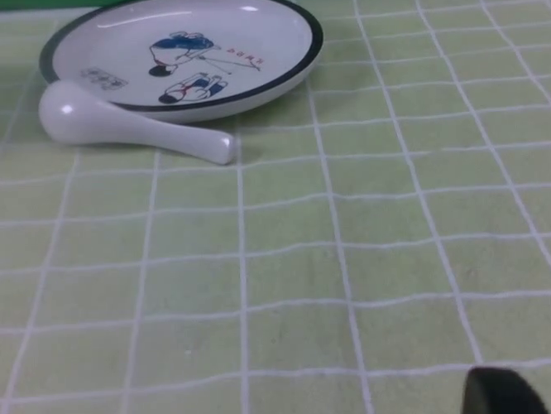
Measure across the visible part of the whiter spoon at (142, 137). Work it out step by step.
Physical span ≈ 12.0 cm
Edges: (40, 103), (222, 164)
Span in pixels = √((222 - 40)² + (164 - 103)²) = 192 px
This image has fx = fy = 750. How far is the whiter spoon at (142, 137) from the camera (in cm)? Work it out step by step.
Distance from the camera = focal length · physical span / span in pixels = 750 · 12.0 / 192 = 46.9 cm
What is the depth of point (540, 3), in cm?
58.6
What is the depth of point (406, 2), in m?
0.603
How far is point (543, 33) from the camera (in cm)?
54.6
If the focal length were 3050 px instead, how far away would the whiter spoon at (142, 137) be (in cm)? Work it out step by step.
Distance from the camera = focal length · physical span / span in pixels = 3050 · 12.0 / 192 = 190.6 cm
